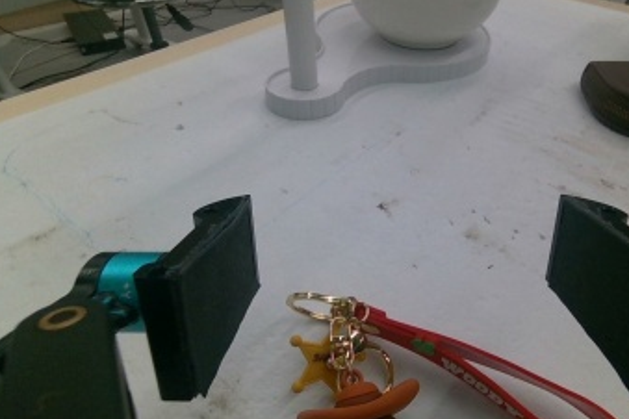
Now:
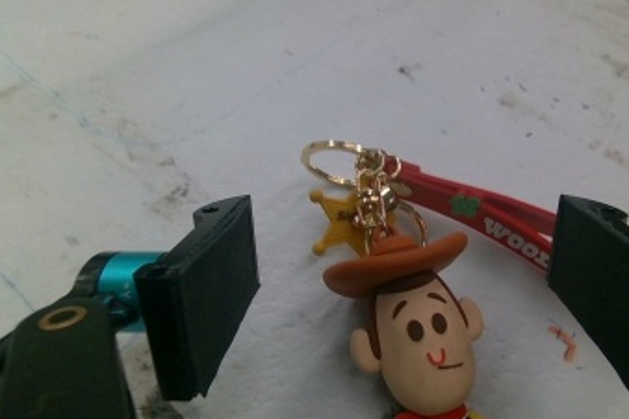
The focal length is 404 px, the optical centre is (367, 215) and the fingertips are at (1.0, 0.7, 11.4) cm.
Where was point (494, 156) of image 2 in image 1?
[458, 289]
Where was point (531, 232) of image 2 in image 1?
[479, 375]
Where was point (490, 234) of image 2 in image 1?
[448, 369]
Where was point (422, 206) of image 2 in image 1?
[390, 342]
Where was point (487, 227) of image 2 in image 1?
[444, 364]
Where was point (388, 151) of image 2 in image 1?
[359, 297]
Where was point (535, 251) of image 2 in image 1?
[485, 389]
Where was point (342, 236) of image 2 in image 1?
[317, 375]
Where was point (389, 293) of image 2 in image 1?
out of view
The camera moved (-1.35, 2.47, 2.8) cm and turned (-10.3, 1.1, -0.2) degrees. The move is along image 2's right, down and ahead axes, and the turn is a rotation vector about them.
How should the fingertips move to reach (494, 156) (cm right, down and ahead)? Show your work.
Same point in image 1: (458, 289)
Lens distortion: small
Corrected for the turn = (458, 289) rotated by (10.3, -1.1, 0.2) degrees = (448, 216)
Disparity in y = 216 - 156 = 60 px
Pixels from centre = 216 - 215 = 1 px
Depth = (focal length * move down - pixels from centre * move ahead) / disparity = (404 * 2.47 - 1 * 2.8) / 60 = (997.88 - 2.8) / 60 = 995.08 / 60 = 16.6 cm
Right of the camera = (x - centre x) * depth / focal length = (494 - 367) * 16.6 / 404 = 5.2 cm
Down from the camera = (y - centre y) * depth / focal length = (156 - 215) * 16.6 / 404 = -2.4 cm
From the fingertips = (right, down, depth) - fingertips = (5.2, -2.4, 16.6) - (1.0, 0.7, 11.4) = (4.2, -3.1, 5.2) cm
Would the fingertips close on that exact spot? no
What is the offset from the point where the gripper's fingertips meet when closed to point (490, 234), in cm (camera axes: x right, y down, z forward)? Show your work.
Same point in image 1: (448, 369)
Lens distortion: small
Corrected for the turn = (448, 369) rotated by (10.3, -1.1, 0.2) degrees = (436, 290)
Disparity in y = 290 - 234 = 56 px
Pixels from centre = 290 - 215 = 75 px
Depth = (focal length * move down - pixels from centre * move ahead) / disparity = (404 * 2.47 - 75 * 2.8) / 56 = (997.88 - 210) / 56 = 787.88 / 56 = 14.1 cm
Right of the camera = (x - centre x) * depth / focal length = (490 - 367) * 14.1 / 404 = 4.3 cm
Down from the camera = (y - centre y) * depth / focal length = (234 - 215) * 14.1 / 404 = 0.7 cm
From the fingertips = (right, down, depth) - fingertips = (4.3, 0.7, 14.1) - (1.0, 0.7, 11.4) = (3.3, 0.0, 2.7) cm
Would the fingertips close on that exact spot? no
